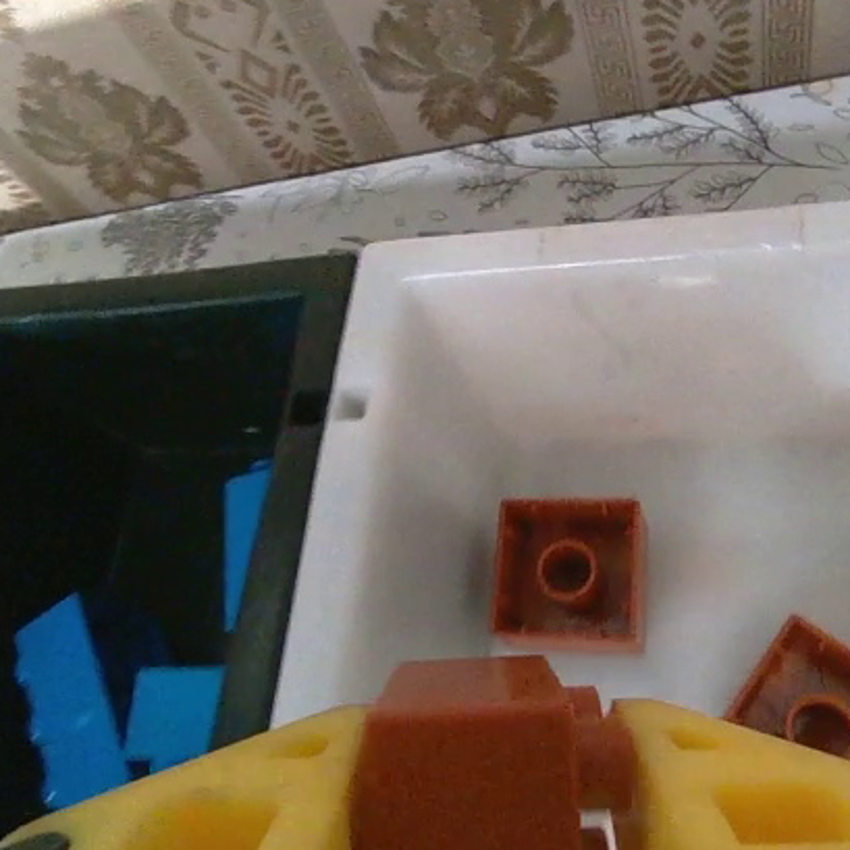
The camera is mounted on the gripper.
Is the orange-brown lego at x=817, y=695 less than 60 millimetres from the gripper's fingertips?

No.

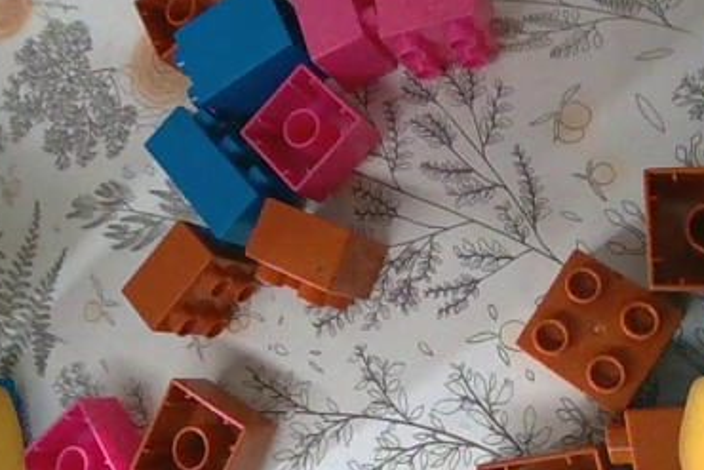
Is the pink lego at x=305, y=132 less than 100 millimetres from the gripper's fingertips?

No.

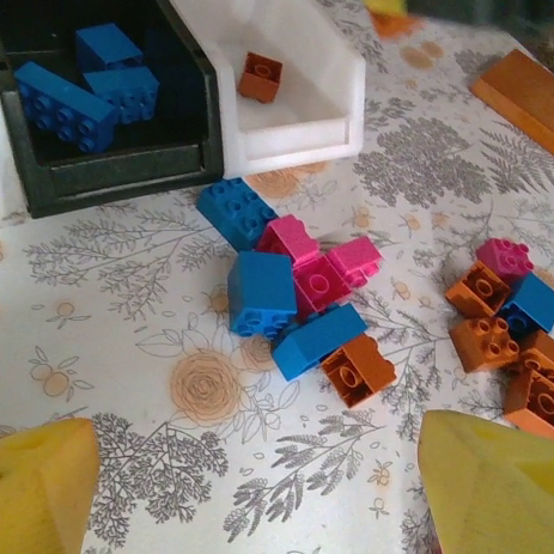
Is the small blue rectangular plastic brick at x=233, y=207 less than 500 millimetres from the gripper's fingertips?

Yes.

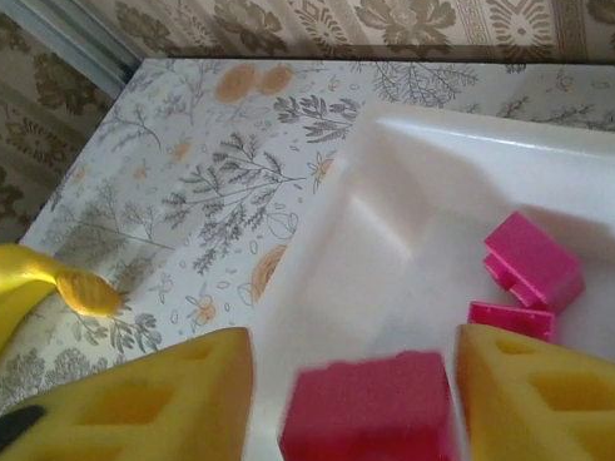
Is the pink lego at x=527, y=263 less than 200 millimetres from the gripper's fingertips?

Yes.

